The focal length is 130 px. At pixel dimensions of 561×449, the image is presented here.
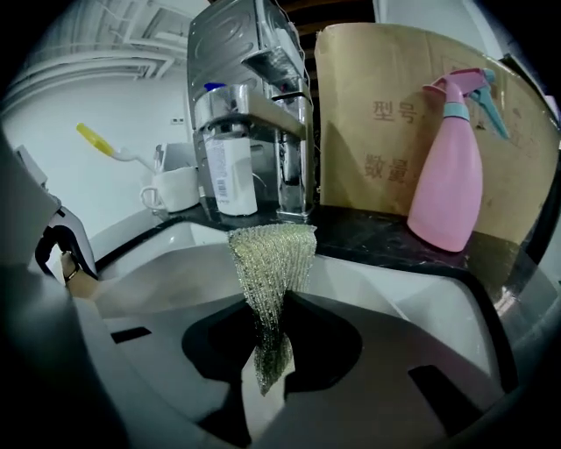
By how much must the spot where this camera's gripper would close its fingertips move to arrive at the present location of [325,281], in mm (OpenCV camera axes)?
(52, 1, 10)

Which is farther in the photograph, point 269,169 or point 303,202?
point 269,169

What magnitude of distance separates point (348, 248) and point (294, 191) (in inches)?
3.72

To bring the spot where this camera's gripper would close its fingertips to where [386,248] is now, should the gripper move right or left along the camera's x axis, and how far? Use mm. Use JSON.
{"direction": "right", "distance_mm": 111}

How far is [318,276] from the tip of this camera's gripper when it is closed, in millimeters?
48

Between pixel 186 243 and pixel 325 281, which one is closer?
pixel 325 281

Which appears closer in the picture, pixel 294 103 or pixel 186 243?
pixel 294 103

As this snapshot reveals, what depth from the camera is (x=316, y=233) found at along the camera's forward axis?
143 millimetres

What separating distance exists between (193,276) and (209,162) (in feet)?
0.557

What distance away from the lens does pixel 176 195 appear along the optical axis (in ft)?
0.784

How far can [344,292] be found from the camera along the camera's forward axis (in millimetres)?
107

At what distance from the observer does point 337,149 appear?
16.9 cm

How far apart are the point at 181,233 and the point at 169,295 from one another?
5.64 inches

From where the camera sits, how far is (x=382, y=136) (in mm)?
126

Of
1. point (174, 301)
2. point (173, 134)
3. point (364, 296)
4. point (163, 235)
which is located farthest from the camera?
point (173, 134)

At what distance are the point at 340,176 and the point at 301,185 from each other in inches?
3.02

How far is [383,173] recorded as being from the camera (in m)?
0.150

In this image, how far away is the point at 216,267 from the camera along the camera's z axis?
155 mm

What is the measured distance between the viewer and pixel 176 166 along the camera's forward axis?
4.751 ft

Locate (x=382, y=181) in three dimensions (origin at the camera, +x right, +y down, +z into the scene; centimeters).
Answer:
(14.8, -6.0, 15.6)

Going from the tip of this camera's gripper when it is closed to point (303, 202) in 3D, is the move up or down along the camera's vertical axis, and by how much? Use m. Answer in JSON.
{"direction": "up", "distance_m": 0.082}

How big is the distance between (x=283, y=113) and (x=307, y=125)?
2.46 inches

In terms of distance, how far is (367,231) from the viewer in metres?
0.137

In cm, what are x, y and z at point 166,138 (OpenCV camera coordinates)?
(-159.0, -121.5, 135.5)

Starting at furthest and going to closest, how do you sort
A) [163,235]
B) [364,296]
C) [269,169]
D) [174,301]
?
[269,169], [163,235], [174,301], [364,296]

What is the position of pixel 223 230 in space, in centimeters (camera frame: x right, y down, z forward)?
(-8.1, 0.9, 18.7)

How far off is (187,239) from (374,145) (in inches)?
14.30
